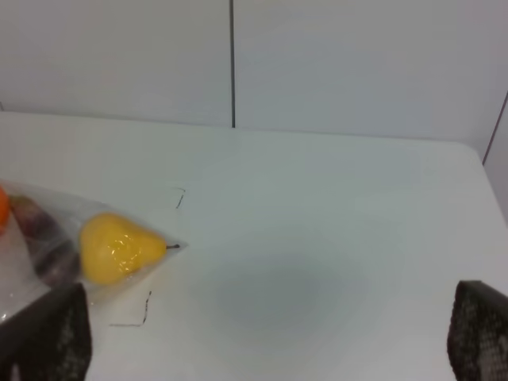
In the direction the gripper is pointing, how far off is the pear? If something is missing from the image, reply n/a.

That'd be 13.9in.

